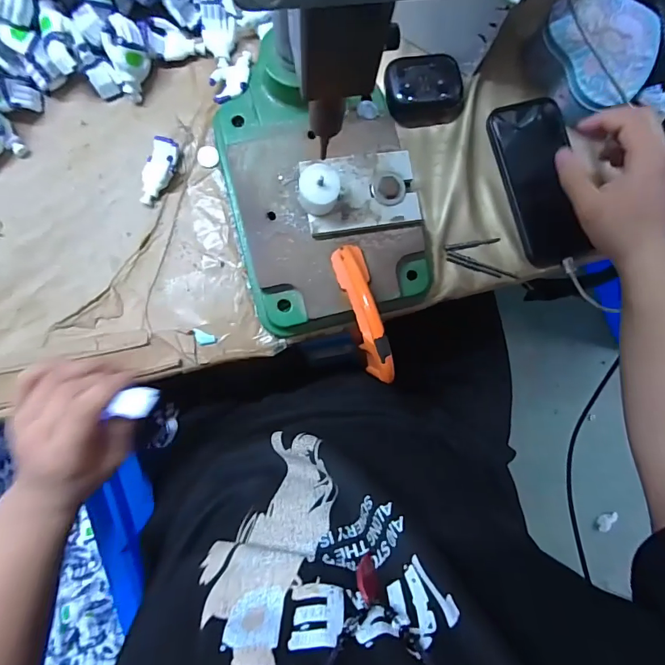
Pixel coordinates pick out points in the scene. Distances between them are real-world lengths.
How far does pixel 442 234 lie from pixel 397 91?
14.2 centimetres

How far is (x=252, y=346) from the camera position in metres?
0.386

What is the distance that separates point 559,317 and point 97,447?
1.140 m

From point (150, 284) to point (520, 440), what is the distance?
110.9cm

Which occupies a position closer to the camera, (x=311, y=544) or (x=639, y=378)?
(x=311, y=544)

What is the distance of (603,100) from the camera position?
1.198 feet

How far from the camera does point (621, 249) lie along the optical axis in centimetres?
32.4

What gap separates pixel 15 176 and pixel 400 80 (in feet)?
1.170

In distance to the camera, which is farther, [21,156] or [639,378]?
[21,156]

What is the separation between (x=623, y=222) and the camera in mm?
316

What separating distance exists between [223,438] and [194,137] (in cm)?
28.1

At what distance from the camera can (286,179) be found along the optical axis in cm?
35.5

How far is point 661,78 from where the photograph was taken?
377mm

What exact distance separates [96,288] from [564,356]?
114.6 centimetres

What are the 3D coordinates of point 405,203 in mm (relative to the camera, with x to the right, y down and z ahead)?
(65, -112, 351)

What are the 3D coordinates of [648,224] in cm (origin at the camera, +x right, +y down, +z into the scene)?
(25.0, -8.6, 30.7)

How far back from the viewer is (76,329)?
14.90 inches

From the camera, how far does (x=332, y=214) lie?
347mm

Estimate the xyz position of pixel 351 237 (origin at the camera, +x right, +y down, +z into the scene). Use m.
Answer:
(0.018, -0.083, 0.356)

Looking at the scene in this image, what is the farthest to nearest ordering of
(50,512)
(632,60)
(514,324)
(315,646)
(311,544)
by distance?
1. (514,324)
2. (632,60)
3. (50,512)
4. (311,544)
5. (315,646)

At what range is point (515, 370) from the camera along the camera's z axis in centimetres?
118.8

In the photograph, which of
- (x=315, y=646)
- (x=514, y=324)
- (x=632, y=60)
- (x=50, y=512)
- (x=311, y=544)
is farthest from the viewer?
(x=514, y=324)

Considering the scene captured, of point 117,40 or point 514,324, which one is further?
point 514,324
